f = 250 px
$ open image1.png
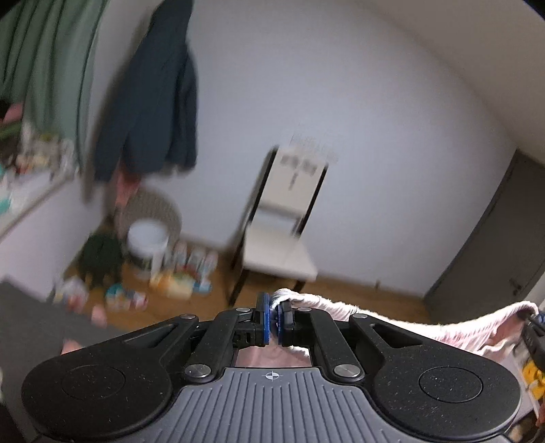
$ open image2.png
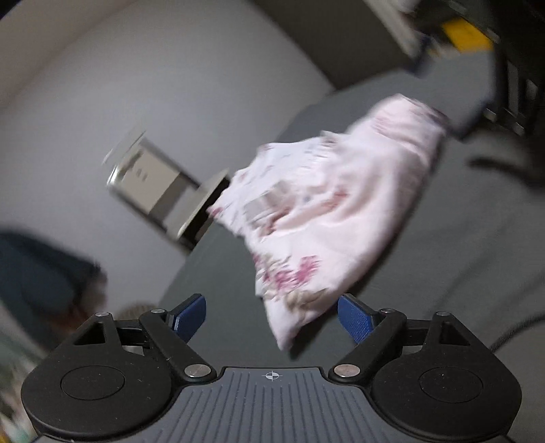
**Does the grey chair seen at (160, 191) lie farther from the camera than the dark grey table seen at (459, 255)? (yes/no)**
yes

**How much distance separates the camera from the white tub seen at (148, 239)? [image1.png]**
Roughly 1.39 meters from the viewpoint.

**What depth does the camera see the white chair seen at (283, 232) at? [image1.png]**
Approximately 1.72 meters.

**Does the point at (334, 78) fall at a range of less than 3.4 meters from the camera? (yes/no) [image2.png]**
yes

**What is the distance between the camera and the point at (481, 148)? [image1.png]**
Depth: 1.61 meters.

